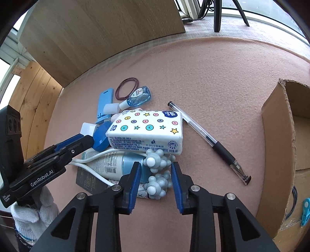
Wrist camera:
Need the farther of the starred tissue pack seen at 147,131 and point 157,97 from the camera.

Point 157,97

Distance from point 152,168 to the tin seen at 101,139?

About 9.5 cm

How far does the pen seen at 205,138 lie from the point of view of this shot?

About 13.4 cm

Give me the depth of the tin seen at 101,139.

About 16.0 cm

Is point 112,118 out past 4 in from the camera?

Yes

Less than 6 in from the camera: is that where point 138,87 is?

No

